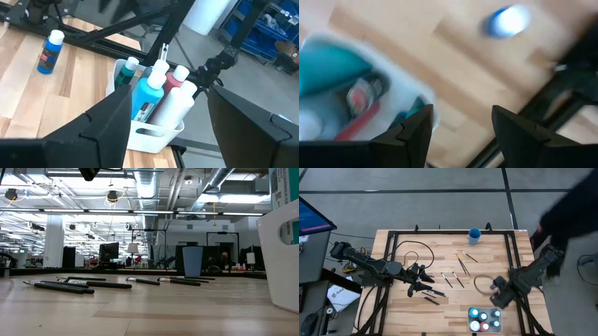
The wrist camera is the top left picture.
Query: Quick one: is the tray at (154, 142) leftward of the tool tip?
(1) Yes (2) No
Result: (1)
Query: How much does the wrist need to advance for the fingertips to be even with the tray at (154, 142)?
(1) 658 mm (2) 256 mm (3) 160 mm (4) 411 mm
Result: (2)
Query: Teleop check: in the wrist view, should I jog up or down to line up with the tray at (154, 142), and how far?
(1) up: 249 mm (2) down: 249 mm
Result: (2)
